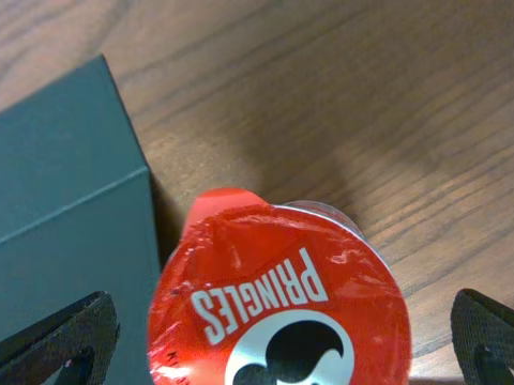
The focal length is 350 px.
- From the wrist cam's point of view, where is the lid at (277, 306) relative to the gripper's aim, horizontally and vertically? Answer in a sentence.
- Lining up the fingers on the lid at (277, 306) means moving them 0.0 cm to the right and 0.4 cm up.
